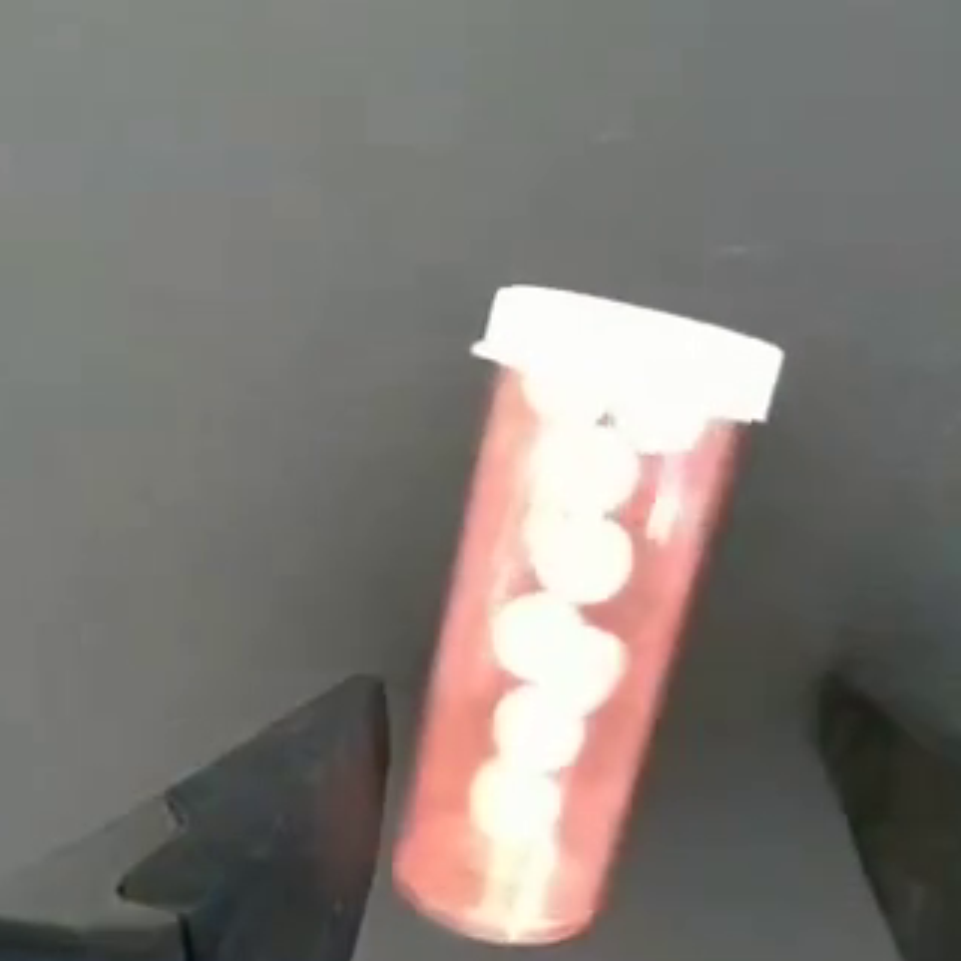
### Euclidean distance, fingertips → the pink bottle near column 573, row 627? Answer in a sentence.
Measured at the fingertips, my distance to the pink bottle near column 573, row 627 is 2.2 centimeters.

